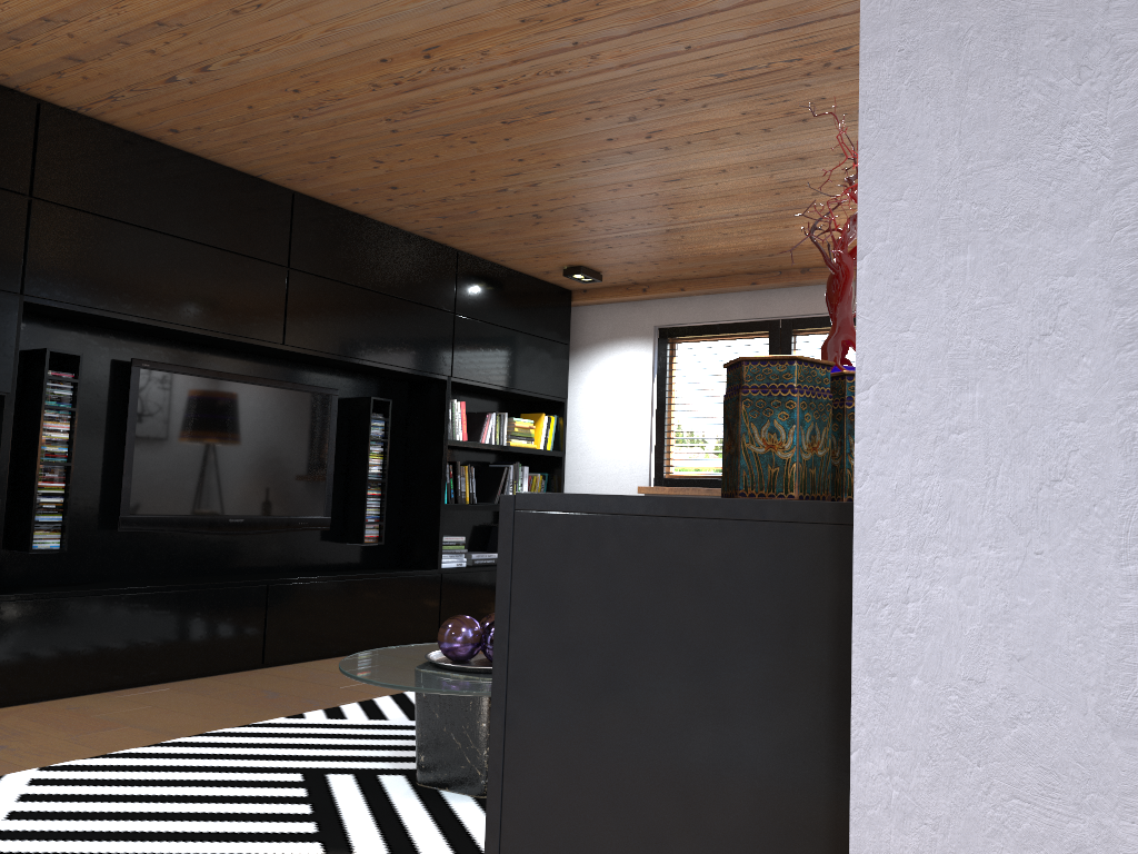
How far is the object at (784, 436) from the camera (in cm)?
94.1
